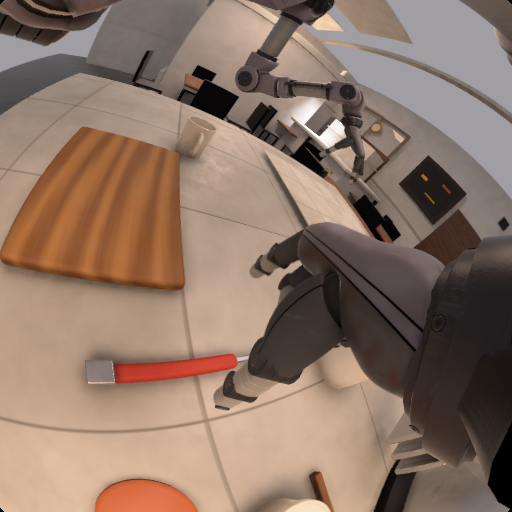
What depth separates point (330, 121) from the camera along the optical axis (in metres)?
5.743

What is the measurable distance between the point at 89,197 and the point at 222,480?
40.7cm

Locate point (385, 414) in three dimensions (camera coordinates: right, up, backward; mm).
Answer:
(315, -386, -360)

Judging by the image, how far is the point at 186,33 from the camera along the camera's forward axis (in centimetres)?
297.9

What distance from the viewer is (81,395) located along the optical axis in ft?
0.431

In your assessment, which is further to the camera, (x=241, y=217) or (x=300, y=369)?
(x=241, y=217)

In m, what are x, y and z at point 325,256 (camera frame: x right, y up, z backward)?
(0.029, 0.000, -0.088)

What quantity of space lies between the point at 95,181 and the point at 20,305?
21.8cm

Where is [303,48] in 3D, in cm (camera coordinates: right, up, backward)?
(89.7, 391.6, -267.6)

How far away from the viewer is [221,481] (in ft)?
0.479

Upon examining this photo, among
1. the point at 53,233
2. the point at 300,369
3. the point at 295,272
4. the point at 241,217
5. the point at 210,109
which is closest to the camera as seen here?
the point at 300,369

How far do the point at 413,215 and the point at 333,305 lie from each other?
195.58 inches

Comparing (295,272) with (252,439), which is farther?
(252,439)

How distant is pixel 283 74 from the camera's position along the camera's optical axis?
312.4 centimetres

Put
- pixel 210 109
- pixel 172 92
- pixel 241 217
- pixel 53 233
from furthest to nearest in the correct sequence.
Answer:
pixel 172 92, pixel 210 109, pixel 241 217, pixel 53 233

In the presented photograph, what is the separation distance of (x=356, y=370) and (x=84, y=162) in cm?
57.6

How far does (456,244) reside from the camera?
2.820 m

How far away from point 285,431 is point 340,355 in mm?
154

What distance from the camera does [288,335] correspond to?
78 millimetres

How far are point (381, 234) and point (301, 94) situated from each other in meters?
2.716

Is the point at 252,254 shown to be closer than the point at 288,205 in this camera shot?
Yes

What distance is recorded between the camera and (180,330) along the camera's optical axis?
0.249m

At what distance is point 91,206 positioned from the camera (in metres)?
0.238
